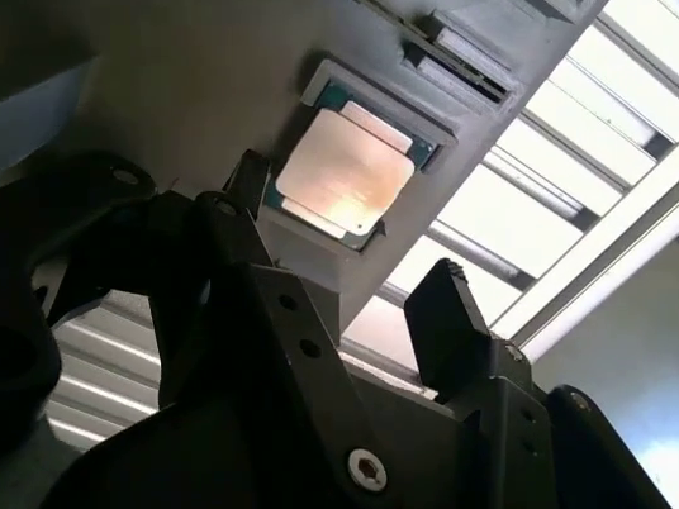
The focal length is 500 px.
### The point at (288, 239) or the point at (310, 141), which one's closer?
The point at (310, 141).

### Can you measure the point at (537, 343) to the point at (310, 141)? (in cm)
About 16.3cm.

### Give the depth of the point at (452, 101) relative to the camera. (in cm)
About 18.6cm.

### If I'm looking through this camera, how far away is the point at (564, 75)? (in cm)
About 18.9cm.

